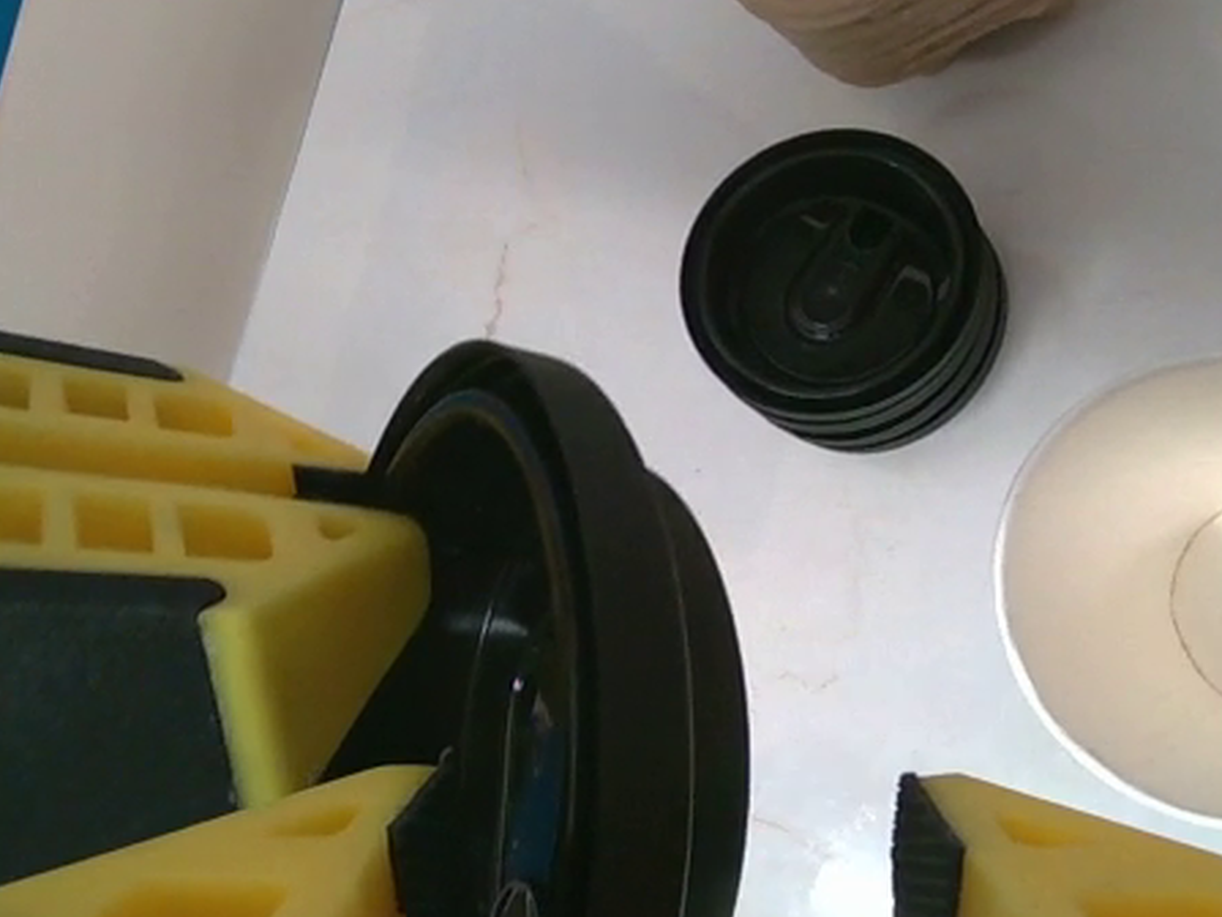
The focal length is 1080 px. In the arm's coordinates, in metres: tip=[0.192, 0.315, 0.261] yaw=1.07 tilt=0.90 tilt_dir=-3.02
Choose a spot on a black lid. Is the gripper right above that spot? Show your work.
Black lid: at (841, 268)
Going straight down, the gripper lands at: (678, 822)
Error right in the picture ≈ -0.083 m (as if seen from straight overhead; perspective puts the point's pixel right of the landing spot)
Error up in the picture ≈ 0.138 m
Picture right, in the arm's axes = (cos(yaw), sin(yaw)) = (cos(1.07), sin(1.07)) = (0.480, 0.877)
Picture up, in the arm's axes = (-sin(yaw), cos(yaw)) = (-0.877, 0.480)
Move = error right * picture right + error up * picture up = -0.083 * (0.480, 0.877) + 0.138 * (-0.877, 0.480) = (-0.161, -0.007) m
Target = tip + move = (0.192, 0.315) + (-0.161, -0.007) = (0.031, 0.308) m
Distance to move = sqrt((-0.161)^2 + (-0.007)^2) = 0.161 m
Lined up (within 0.02 m)? 0.161 >= 0.02, so no
